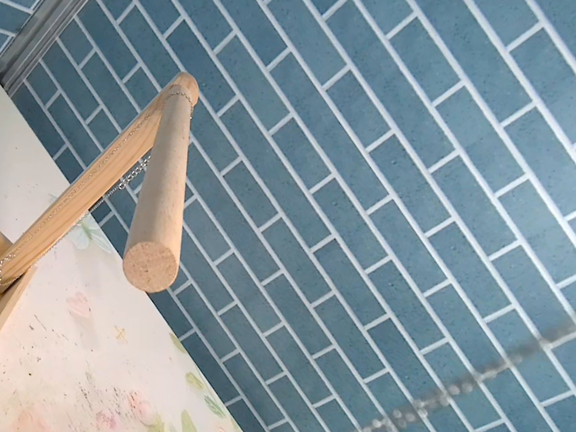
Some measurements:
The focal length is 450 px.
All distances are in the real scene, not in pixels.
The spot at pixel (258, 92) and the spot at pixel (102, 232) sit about 283 mm from each other.
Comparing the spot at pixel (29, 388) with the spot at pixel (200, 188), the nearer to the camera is the spot at pixel (29, 388).
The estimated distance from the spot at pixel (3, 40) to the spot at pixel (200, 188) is 349 mm.
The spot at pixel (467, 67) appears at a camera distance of 621 mm.
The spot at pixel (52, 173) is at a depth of 576 mm.
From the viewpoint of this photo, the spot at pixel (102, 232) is 610 mm away.
